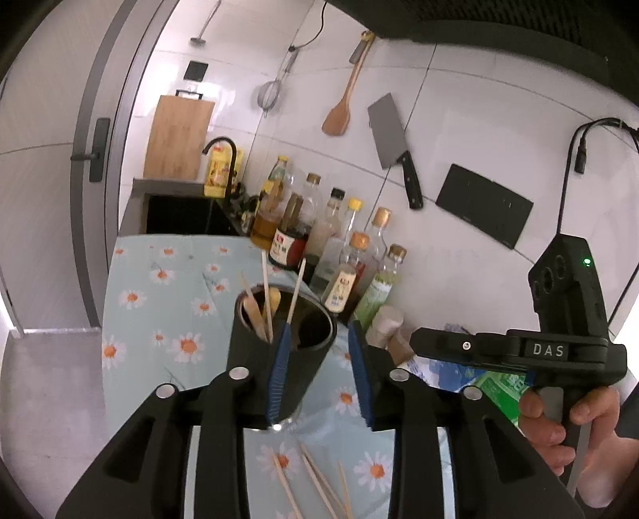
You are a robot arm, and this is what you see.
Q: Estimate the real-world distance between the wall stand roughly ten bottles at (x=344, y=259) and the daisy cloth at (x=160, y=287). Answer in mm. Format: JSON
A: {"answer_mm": 373}
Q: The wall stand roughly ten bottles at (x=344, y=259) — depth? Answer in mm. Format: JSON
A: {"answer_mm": 472}
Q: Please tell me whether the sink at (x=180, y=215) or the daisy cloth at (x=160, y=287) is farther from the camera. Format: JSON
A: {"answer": "sink"}
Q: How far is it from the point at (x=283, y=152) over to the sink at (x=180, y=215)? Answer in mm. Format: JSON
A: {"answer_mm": 521}
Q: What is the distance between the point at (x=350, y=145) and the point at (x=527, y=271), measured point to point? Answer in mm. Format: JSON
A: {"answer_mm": 501}
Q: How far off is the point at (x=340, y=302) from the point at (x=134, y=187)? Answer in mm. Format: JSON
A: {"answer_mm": 974}
